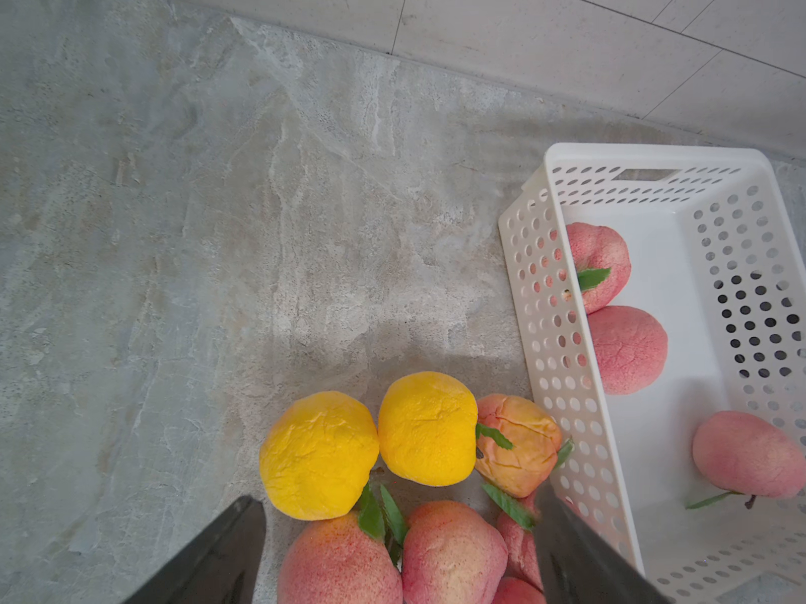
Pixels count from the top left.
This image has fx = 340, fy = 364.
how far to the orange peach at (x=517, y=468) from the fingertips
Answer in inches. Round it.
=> 6 inches
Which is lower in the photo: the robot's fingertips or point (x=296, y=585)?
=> point (x=296, y=585)
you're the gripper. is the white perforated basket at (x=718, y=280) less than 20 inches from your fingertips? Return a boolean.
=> true
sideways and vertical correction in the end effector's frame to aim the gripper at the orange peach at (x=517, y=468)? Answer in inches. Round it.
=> 3 inches to the right; 4 inches down
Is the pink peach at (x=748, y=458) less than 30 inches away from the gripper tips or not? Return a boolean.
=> true
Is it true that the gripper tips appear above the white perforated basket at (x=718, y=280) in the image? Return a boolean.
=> false
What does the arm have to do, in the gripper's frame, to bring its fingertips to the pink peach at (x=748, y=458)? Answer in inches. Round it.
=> 11 inches to the right; 6 inches down; 5 inches forward
